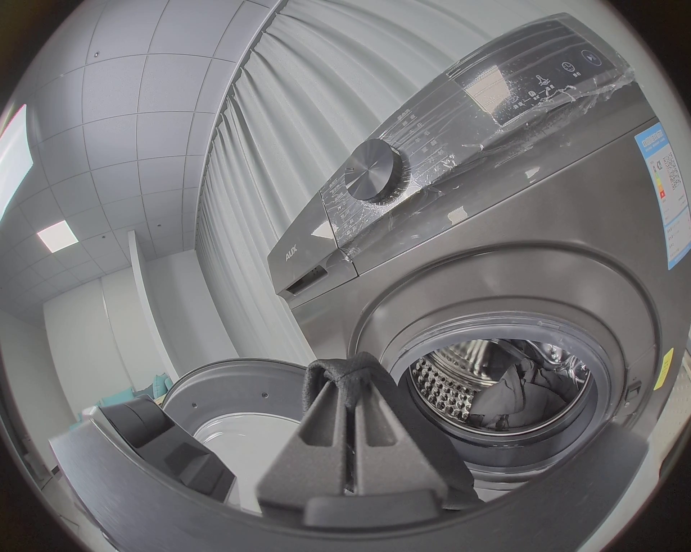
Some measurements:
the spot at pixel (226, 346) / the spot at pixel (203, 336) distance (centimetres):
49
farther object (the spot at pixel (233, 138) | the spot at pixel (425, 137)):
spot at pixel (233, 138)
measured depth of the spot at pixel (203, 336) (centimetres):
294
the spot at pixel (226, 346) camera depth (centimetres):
312
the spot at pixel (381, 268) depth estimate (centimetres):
20
